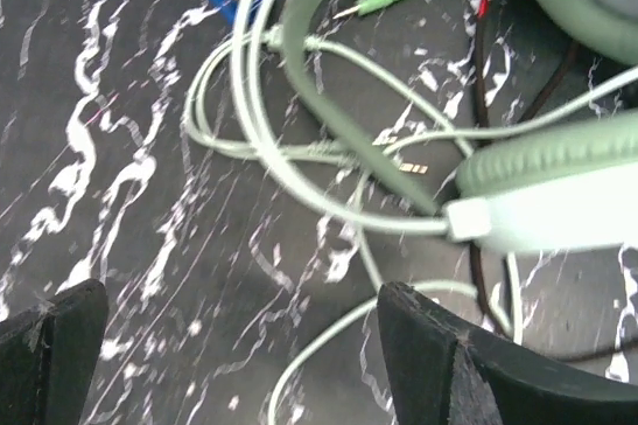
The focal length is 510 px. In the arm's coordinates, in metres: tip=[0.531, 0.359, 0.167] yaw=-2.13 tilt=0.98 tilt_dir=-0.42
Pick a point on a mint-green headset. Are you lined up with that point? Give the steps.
Mint-green headset: pixel (626, 178)
Going straight down, the gripper lands at: (299, 283)
Gap right in the picture ≈ 0.128 m
Gap up in the picture ≈ 0.037 m
Picture right, in the arm's axes = (cos(yaw), sin(yaw)) = (cos(-2.13), sin(-2.13)) = (-0.531, -0.848)
Picture up, in the arm's axes = (-sin(yaw), cos(yaw)) = (0.848, -0.531)
Move = gap right × picture right + gap up × picture up = 0.128 × (-0.531, -0.848) + 0.037 × (0.848, -0.531) = (-0.037, -0.128) m
Goal = tip + move = (0.531, 0.359) + (-0.037, -0.128) = (0.494, 0.231) m
Distance to move = √((-0.037)² + (-0.128)²) = 0.133 m
Lined up (within 0.02 m)? 0.133 ≥ 0.02, so no
